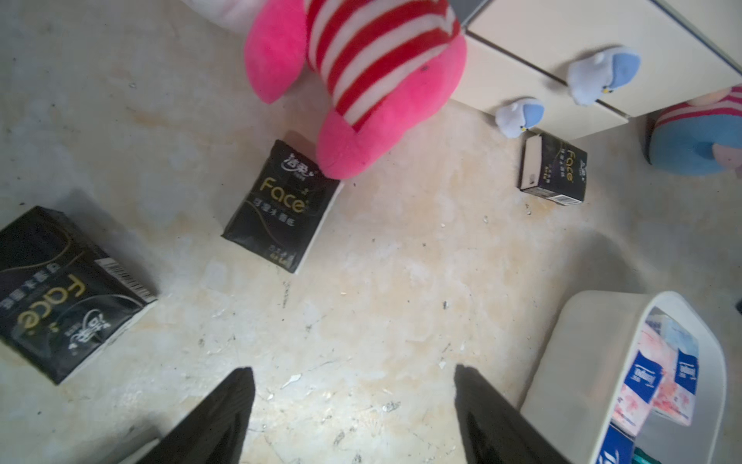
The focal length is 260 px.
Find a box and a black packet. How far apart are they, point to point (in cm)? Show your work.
Box: at (555, 163), depth ≈ 22.9 cm
Black packet: at (73, 300), depth ≈ 11.9 cm
Difference across the image ≈ 31.8 cm
Depth difference = 22.9 - 11.9 = 11.0 cm
Total distance = √(difference across the image² + depth difference²) = √(31.8² + 11.0²) = 33.6 cm
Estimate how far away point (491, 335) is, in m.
0.234
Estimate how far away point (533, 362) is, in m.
0.252
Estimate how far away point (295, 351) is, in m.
0.176
